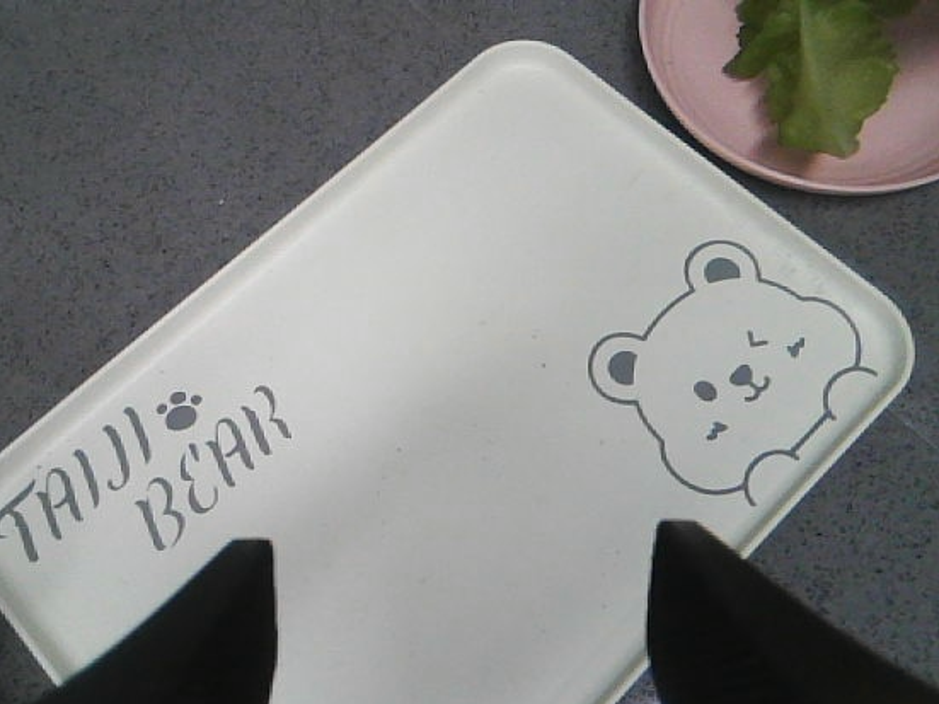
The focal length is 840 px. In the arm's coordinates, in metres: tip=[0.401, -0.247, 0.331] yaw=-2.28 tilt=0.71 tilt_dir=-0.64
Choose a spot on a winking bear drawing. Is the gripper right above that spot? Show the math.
Winking bear drawing: pixel (733, 375)
Going straight down, the gripper lands at: (478, 633)
Error right in the picture ~ 0.119 m
Error up in the picture ~ 0.114 m
Picture right, in the arm's axes = (cos(yaw), sin(yaw)) = (cos(-2.28), sin(-2.28)) = (-0.651, -0.759)
Picture up, in the arm's axes = (-sin(yaw), cos(yaw)) = (0.759, -0.651)
Move = error right * picture right + error up * picture up = 0.119 * (-0.651, -0.759) + 0.114 * (0.759, -0.651) = (0.009, -0.165) m
Target = tip + move = (0.401, -0.247) + (0.009, -0.165) = (0.410, -0.412) m
Distance to move = sqrt(0.009**2 + (-0.165)**2) = 0.165 m
Lined up (within 0.02 m)? 0.165 >= 0.02, so no
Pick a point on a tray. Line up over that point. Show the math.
Tray: pixel (532, 340)
Going straight down, the gripper lands at: (478, 633)
Error right in the picture ~ 0.026 m
Error up in the picture ~ 0.133 m
Picture right, in the arm's axes = (cos(yaw), sin(yaw)) = (cos(-2.28), sin(-2.28)) = (-0.651, -0.759)
Picture up, in the arm's axes = (-sin(yaw), cos(yaw)) = (0.759, -0.651)
Move = error right * picture right + error up * picture up = 0.026 * (-0.651, -0.759) + 0.133 * (0.759, -0.651) = (0.084, -0.106) m
Target = tip + move = (0.401, -0.247) + (0.084, -0.106) = (0.485, -0.353) m
Distance to move = sqrt(0.084**2 + (-0.106)**2) = 0.135 m
Lined up before the move (within 0.02 m)? 0.135 >= 0.02, so no
